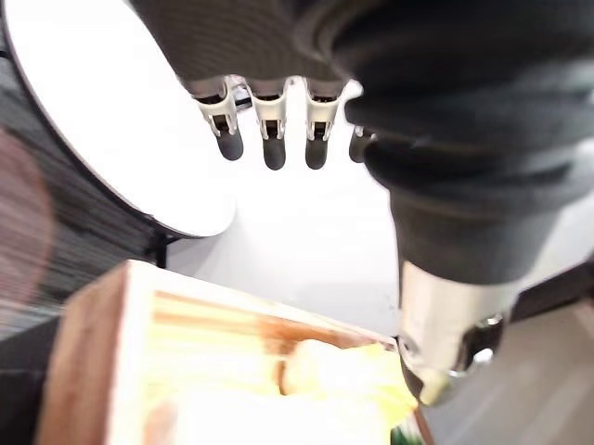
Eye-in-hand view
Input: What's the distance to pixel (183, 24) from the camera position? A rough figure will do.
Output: 7 cm.
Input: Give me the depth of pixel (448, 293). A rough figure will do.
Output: 9 cm.
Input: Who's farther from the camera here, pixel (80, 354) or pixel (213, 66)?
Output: Pixel (80, 354).
